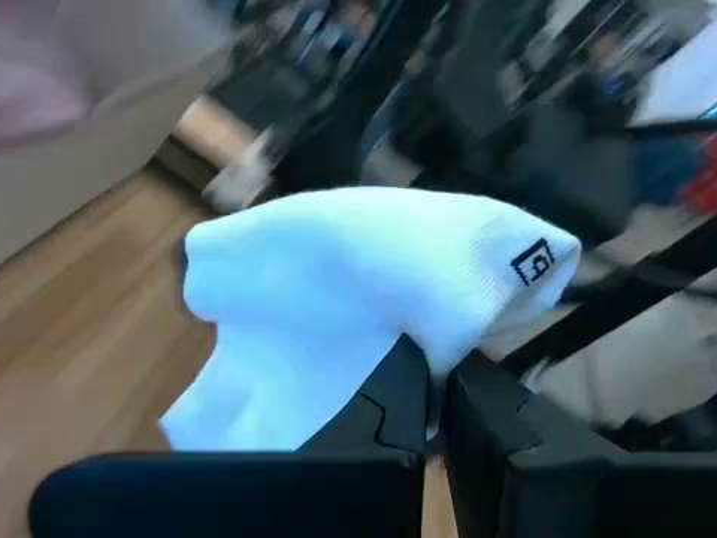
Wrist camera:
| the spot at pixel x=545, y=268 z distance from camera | 3.8in |
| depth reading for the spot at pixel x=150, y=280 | 19.1in |
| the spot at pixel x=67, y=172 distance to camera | 14.5in |
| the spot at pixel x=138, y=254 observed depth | 19.4in |
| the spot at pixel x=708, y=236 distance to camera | 17.7in |
